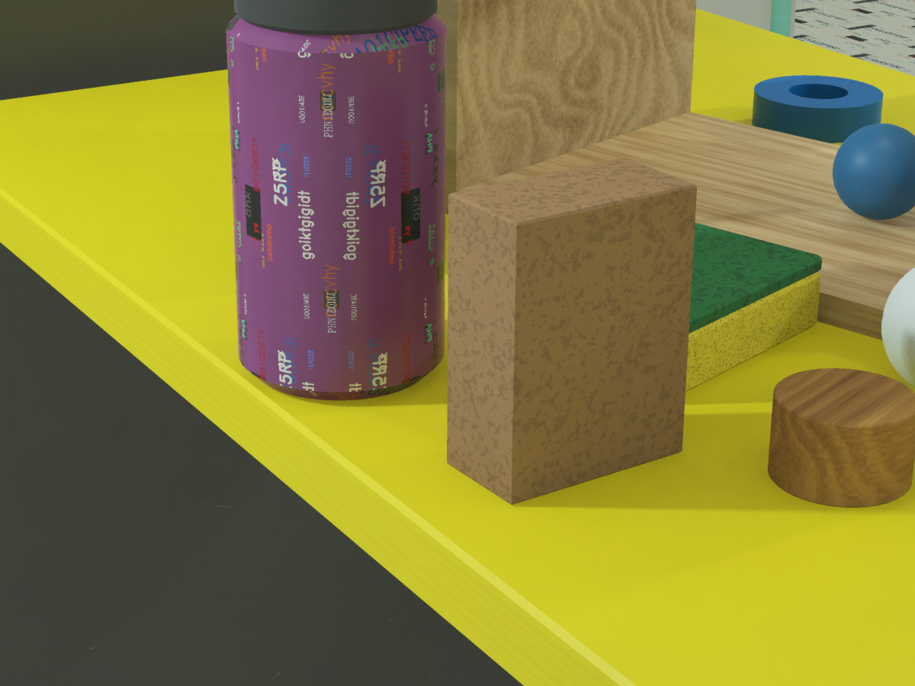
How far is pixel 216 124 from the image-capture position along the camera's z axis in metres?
1.060

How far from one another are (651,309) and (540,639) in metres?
0.128

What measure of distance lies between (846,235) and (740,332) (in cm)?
13.7

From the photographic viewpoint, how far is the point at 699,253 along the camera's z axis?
78.3cm

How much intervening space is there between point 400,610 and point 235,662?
0.435 feet

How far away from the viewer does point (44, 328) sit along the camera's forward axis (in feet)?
3.953

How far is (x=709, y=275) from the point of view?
760 mm

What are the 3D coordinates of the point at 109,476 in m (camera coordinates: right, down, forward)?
(-0.225, 0.086, 1.264)

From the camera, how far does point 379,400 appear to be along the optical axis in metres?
0.721

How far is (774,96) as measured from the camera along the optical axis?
1.050m

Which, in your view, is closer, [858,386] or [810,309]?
[858,386]

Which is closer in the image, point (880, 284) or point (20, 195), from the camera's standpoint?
point (880, 284)

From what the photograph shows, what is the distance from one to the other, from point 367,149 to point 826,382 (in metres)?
0.177

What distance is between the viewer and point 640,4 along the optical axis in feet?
3.231

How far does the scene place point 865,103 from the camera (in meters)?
1.038

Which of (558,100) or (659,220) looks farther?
(558,100)

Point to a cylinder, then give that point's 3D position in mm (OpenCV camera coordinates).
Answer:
(842, 437), at (125, 31, 634)

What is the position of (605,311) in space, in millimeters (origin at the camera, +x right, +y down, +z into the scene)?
(48, -10, 639)
